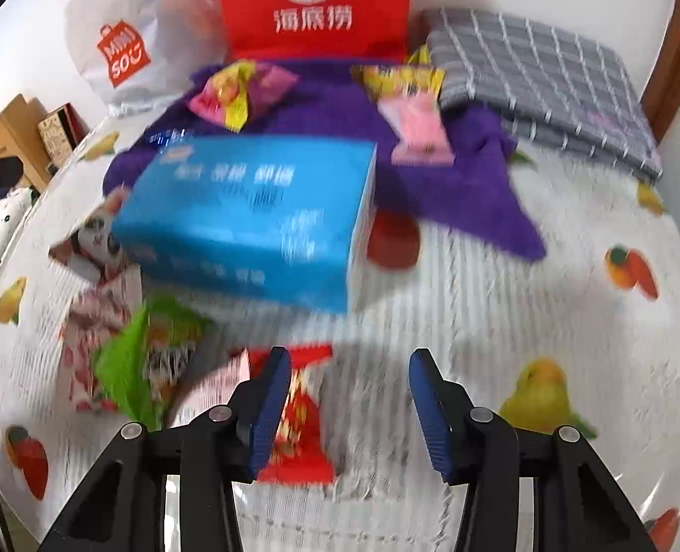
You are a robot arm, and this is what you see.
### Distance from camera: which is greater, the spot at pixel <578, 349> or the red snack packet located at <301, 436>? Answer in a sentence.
Of the pair the spot at pixel <578, 349> and the red snack packet located at <301, 436>, the one farther out is the spot at pixel <578, 349>.

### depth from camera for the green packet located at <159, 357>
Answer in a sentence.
From the lens, the green packet located at <159, 357> is about 4.8 inches away.

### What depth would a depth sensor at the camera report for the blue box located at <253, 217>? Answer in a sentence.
The distance from the camera to the blue box located at <253, 217> is 5.6 inches.

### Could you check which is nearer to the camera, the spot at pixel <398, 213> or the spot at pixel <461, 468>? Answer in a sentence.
Comparing the spot at pixel <398, 213> and the spot at pixel <461, 468>, the smaller distance from the camera belongs to the spot at pixel <461, 468>.

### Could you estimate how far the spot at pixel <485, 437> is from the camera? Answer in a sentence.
Relative to the camera, the spot at pixel <485, 437> sits at a depth of 2.5 inches.

